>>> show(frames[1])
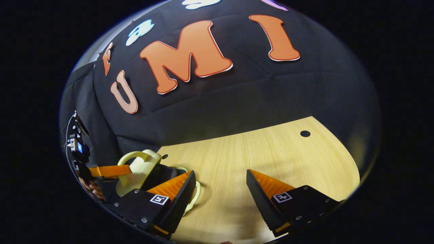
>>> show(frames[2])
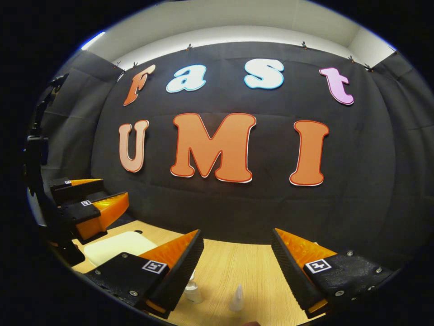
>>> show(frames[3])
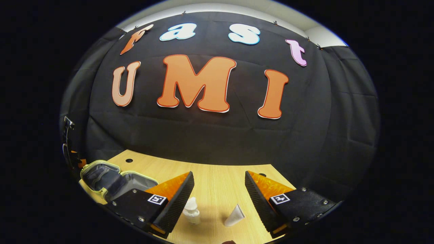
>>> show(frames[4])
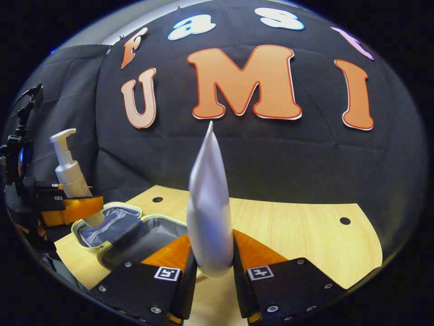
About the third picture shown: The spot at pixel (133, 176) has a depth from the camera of 30.6cm.
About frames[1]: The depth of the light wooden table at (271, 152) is 39.8cm.
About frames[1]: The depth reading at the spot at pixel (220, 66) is 35.5cm.
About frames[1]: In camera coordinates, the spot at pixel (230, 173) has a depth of 38.1cm.
